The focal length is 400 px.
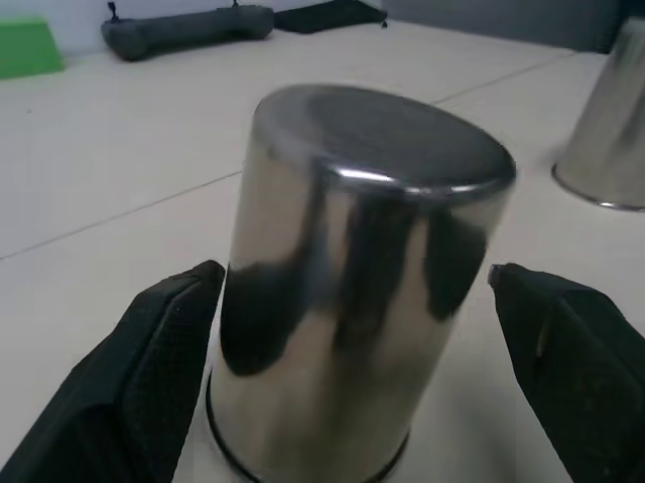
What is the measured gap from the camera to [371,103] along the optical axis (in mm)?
84

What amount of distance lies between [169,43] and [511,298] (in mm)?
540

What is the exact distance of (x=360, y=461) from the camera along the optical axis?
0.290ft

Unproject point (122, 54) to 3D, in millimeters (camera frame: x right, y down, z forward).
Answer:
(-236, -223, 463)

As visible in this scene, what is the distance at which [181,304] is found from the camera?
0.074 meters

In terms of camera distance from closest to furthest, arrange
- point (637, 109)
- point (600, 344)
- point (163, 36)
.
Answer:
point (600, 344), point (637, 109), point (163, 36)

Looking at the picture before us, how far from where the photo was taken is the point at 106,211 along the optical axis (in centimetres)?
21.2

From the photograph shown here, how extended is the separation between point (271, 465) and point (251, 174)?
0.064 meters

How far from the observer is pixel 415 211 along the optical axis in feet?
0.199

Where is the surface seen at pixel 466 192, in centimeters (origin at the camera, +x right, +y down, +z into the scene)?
(2.3, -0.8, 6.4)

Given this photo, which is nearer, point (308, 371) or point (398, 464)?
point (308, 371)

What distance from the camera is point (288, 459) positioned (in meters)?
0.086

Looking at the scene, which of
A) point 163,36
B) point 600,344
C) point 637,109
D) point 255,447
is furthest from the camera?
point 163,36

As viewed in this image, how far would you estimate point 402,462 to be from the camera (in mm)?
97

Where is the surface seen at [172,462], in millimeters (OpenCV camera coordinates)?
(-27, 39, 70)

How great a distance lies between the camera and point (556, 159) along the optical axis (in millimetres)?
259

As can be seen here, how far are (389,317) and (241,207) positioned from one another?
0.113 feet

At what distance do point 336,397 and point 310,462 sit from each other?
21 mm

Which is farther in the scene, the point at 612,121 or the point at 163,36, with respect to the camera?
the point at 163,36

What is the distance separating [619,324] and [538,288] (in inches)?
0.60

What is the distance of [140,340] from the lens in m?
0.063

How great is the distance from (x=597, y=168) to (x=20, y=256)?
29.2cm
